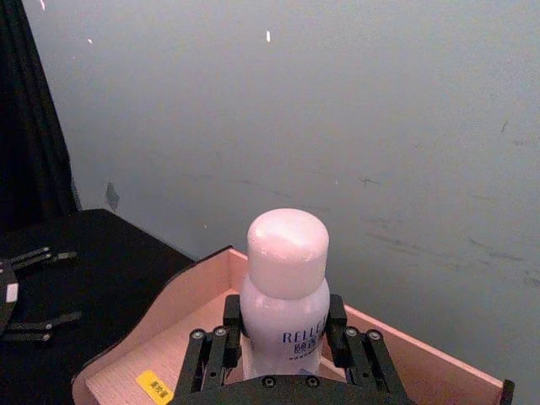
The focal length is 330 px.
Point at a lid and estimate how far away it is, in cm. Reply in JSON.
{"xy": [288, 238], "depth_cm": 12.6}
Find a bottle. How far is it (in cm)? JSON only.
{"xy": [285, 293], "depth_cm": 13.1}
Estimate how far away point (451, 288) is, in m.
0.321
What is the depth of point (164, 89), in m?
0.516
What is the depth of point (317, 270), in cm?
13.1
